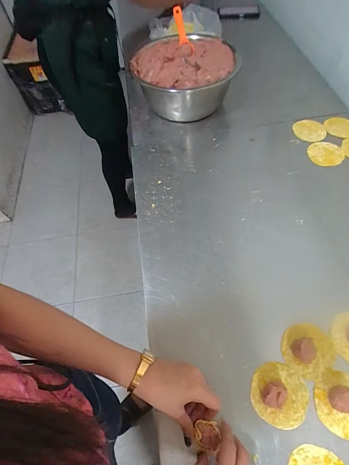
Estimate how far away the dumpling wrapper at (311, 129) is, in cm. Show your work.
Opposite edges: (292, 126), (326, 135)
Actual span ≈ 9.2 cm
Apparent span = √((326 - 292)² + (135 - 126)²) = 35 px
Focal length ≈ 270 px
Depth = focal length · actual span / apparent span = 270 · 9.2 / 35 = 71.0 cm
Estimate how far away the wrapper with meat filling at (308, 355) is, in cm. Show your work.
Opposite edges: (308, 323), (308, 380)
Actual span ≈ 9.0 cm
Apparent span = 380 - 323 = 57 px
Depth = focal length · actual span / apparent span = 270 · 9.0 / 57 = 42.6 cm
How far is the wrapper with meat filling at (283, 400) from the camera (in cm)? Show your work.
Opposite edges: (279, 362), (279, 429)
Actual span ≈ 9.9 cm
Apparent span = 429 - 362 = 67 px
Depth = focal length · actual span / apparent span = 270 · 9.9 / 67 = 39.9 cm
